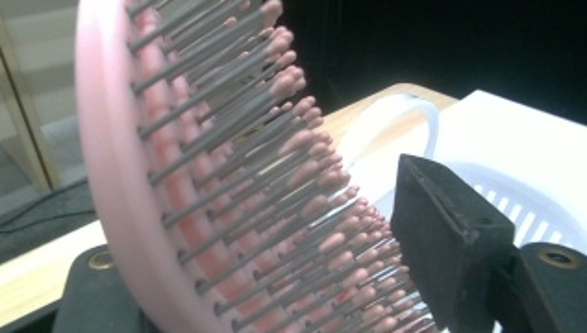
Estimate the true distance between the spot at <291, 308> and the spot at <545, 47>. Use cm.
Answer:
124.2
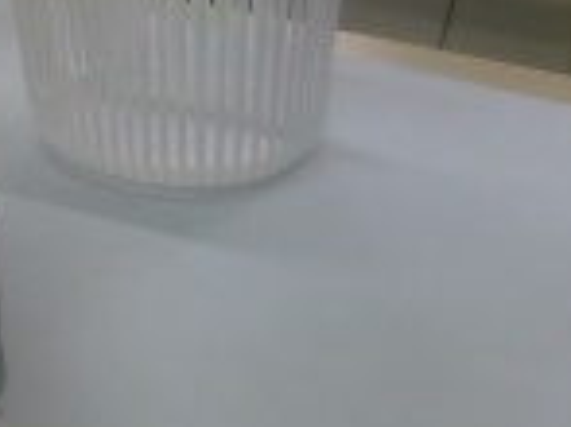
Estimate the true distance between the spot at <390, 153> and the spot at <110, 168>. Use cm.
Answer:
11.9
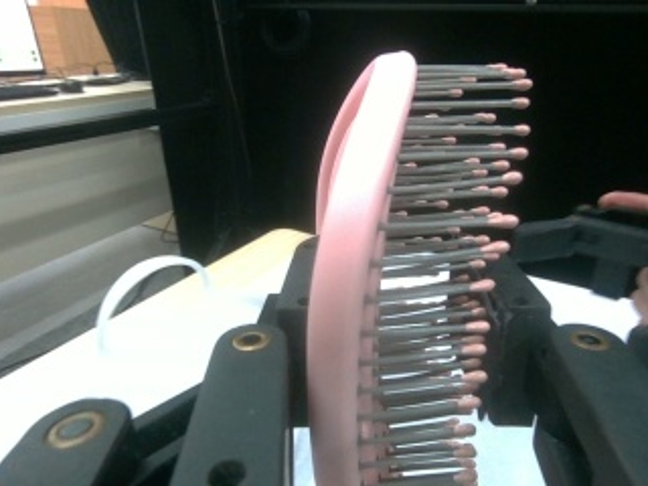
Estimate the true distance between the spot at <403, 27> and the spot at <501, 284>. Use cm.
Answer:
126.4
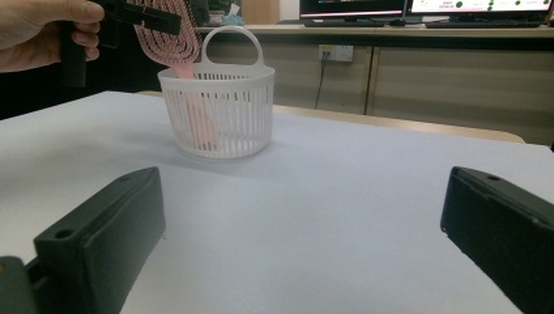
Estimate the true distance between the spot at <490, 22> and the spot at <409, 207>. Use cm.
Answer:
149.6
